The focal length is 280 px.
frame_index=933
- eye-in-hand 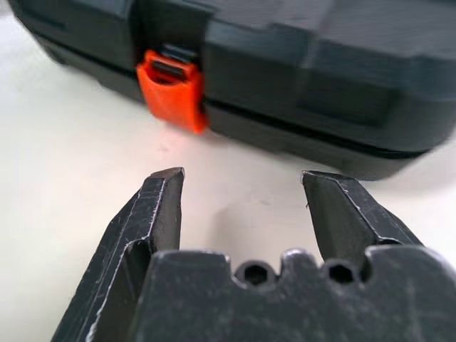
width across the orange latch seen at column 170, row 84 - 3.1 cm
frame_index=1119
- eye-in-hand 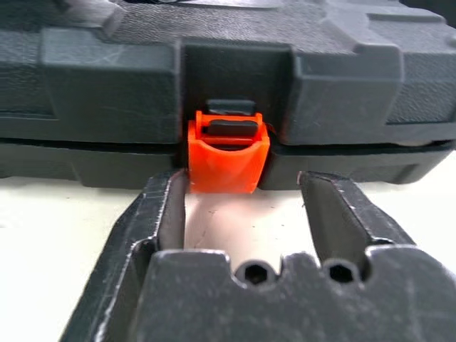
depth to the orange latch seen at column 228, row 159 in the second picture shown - 8.9 cm
